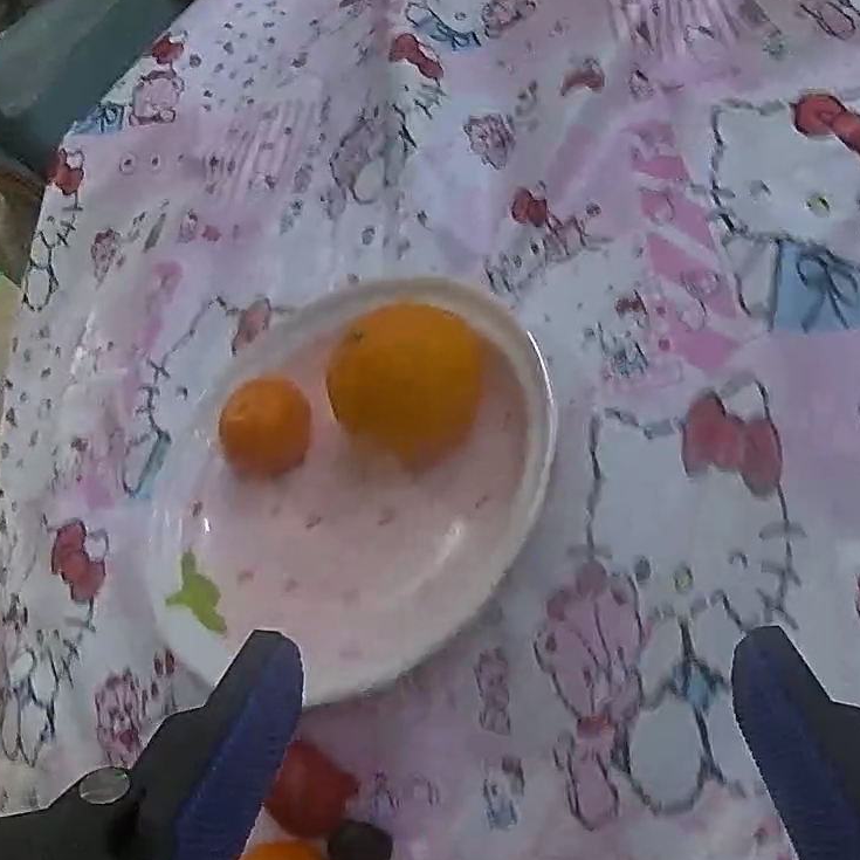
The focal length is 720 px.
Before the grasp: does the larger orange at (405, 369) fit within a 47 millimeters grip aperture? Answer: no
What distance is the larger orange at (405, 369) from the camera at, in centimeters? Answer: 26.6 centimeters
